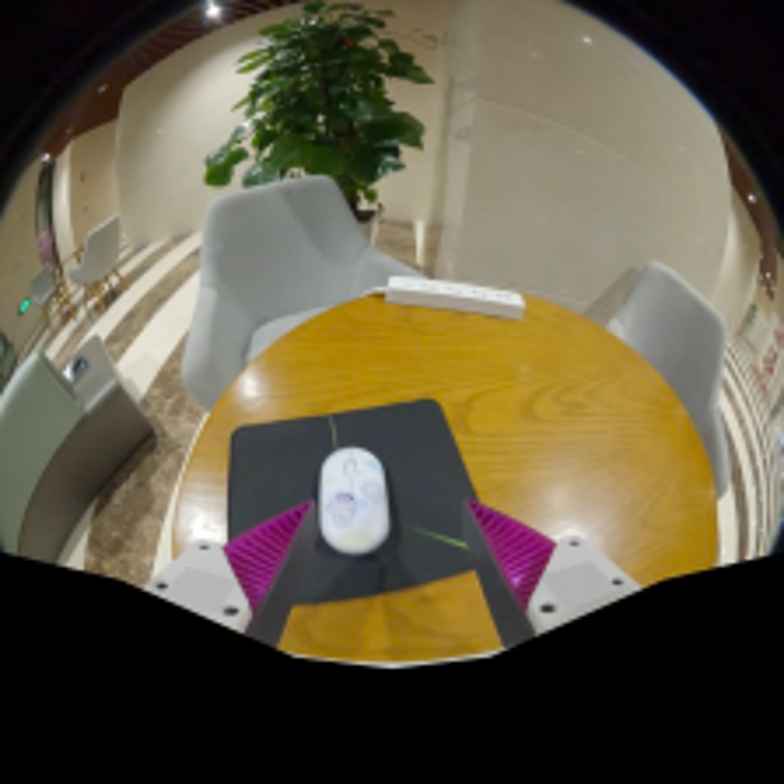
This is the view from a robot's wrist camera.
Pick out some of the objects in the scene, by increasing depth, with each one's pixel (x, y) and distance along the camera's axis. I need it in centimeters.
- white computer mouse: [351, 505]; 24.3 cm
- black mouse pad: [274, 467]; 29.0 cm
- white power strip: [400, 288]; 48.5 cm
- gray chair: [285, 253]; 89.3 cm

